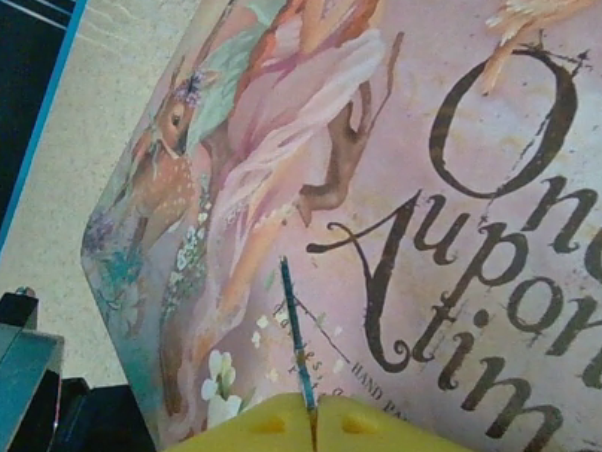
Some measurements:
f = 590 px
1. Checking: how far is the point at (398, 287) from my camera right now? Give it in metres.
0.106 m.
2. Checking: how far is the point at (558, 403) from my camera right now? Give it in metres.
0.080 m.
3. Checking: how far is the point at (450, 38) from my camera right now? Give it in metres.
0.111 m.
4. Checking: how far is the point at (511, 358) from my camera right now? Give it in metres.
0.087 m.
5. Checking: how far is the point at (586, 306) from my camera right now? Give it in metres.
0.080 m.
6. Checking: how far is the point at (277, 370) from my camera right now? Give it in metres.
0.123 m.
